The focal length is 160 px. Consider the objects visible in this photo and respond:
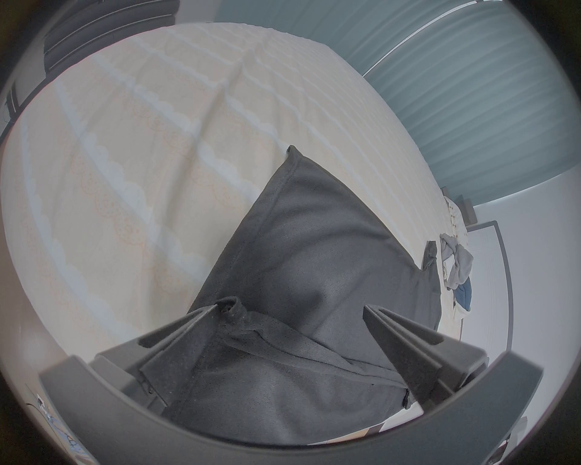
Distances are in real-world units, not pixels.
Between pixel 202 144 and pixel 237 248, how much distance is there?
9.9 centimetres

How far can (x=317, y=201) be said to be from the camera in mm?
163

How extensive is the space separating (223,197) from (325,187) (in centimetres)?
10.9

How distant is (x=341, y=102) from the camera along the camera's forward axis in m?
0.299

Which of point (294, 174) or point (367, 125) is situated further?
point (367, 125)

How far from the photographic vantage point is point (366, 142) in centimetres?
29.5

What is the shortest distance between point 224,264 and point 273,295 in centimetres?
4.5

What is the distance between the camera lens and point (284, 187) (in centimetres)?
14.6

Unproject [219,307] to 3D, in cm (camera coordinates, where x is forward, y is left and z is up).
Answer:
(9.5, 4.7, -5.0)

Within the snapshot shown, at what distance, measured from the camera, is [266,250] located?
125 millimetres

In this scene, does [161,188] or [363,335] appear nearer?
[161,188]

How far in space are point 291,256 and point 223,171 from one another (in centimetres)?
9.5

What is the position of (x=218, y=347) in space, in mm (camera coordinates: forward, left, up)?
(92, 51, -83)

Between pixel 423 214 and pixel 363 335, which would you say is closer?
pixel 363 335

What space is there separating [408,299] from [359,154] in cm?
28.3

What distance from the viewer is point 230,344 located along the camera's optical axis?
0.095 m

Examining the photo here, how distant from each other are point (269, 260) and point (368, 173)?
0.794ft

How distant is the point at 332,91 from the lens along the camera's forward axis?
29.4cm

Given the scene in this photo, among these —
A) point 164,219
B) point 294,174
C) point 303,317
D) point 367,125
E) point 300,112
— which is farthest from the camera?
point 367,125

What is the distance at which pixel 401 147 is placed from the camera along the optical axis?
0.483 meters

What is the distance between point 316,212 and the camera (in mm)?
159

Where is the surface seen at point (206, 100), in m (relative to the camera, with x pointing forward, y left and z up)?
(0.128, 0.091, 0.146)

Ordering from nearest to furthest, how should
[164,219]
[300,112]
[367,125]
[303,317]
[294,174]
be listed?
1. [164,219]
2. [303,317]
3. [294,174]
4. [300,112]
5. [367,125]
